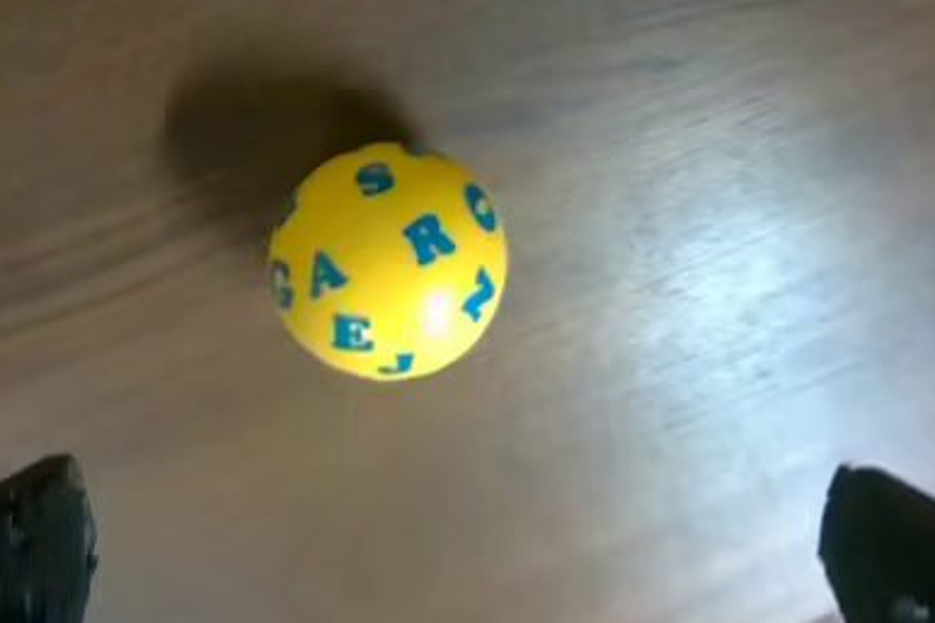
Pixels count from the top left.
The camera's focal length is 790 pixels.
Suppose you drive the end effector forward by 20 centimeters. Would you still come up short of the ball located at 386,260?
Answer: no
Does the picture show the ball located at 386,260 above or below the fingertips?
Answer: above
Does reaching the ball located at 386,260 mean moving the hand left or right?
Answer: left
